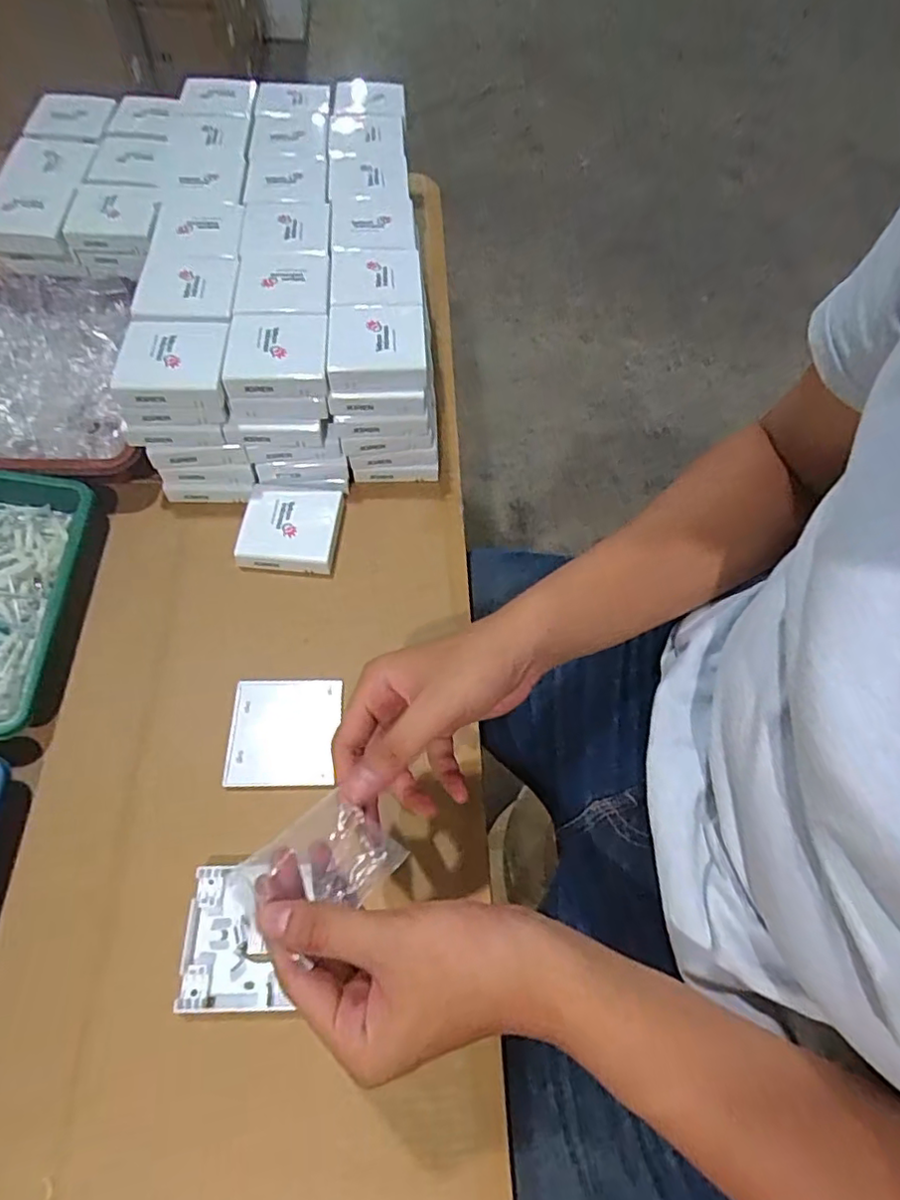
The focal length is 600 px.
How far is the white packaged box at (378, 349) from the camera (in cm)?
53.2
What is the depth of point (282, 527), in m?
0.552
